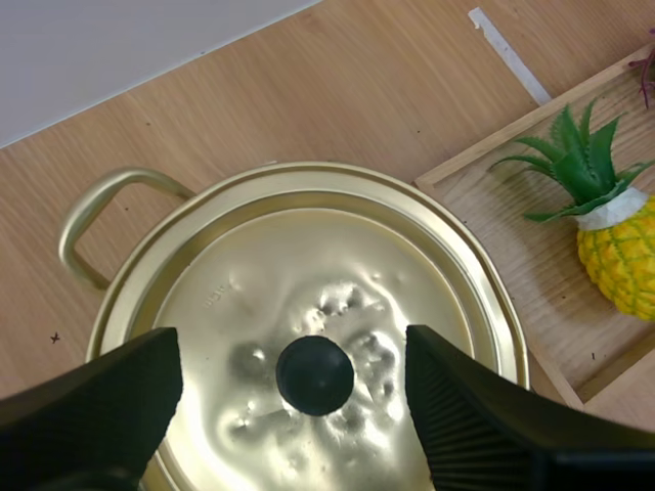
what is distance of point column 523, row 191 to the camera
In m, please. Estimated at 0.254m.
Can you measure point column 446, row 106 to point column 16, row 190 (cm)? The distance is about 27.3cm.
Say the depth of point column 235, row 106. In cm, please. 25.7cm.
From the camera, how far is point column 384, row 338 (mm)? Depth: 160mm.
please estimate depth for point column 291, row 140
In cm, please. Depth: 25.6cm.
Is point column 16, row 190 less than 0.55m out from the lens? yes
